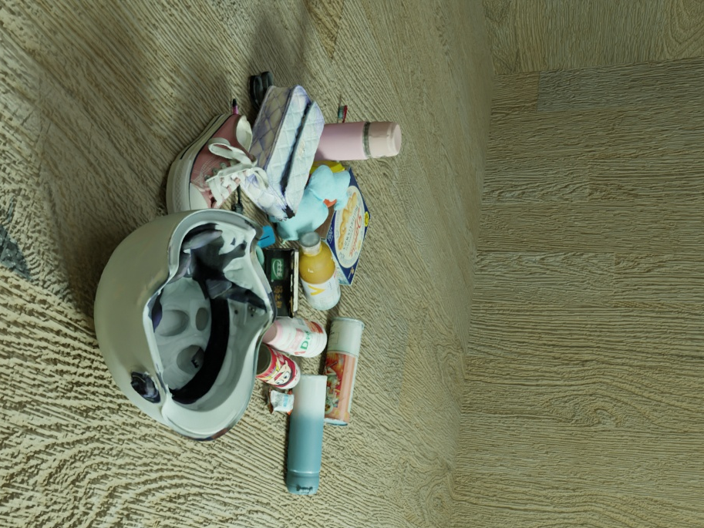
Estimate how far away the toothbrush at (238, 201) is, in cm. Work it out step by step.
Edges: (236, 99), (235, 212)
Real span parallel to the image plane ≈ 17.2 cm
Span in pixels = √((236 - 235)² + (212 - 99)²) = 113 px
Focal length ≈ 710 px
Depth = focal length · real span / span in pixels = 710 · 17.2 / 113 = 108.1 cm
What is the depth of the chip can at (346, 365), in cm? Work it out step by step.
Edges: (348, 317), (331, 424)
Real span parallel to the image plane ≈ 22.0 cm
Span in pixels = √((348 - 331)² + (424 - 317)²) = 108 px
Depth = focal length · real span / span in pixels = 710 · 22.0 / 108 = 144.6 cm
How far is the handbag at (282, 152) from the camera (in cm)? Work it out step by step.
Edges: (304, 89), (266, 214)
Real span parallel to the image plane ≈ 21.1 cm
Span in pixels = √((304 - 266)² + (214 - 89)²) = 131 px
Depth = focal length · real span / span in pixels = 710 · 21.1 / 131 = 114.4 cm
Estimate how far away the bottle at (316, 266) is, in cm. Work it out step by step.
Edges: (310, 232), (325, 310)
Real span parallel to the image plane ≈ 14.5 cm
Span in pixels = √((325 - 310)² + (310 - 232)²) = 79 px
Depth = focal length · real span / span in pixels = 710 · 14.5 / 79 = 130.3 cm
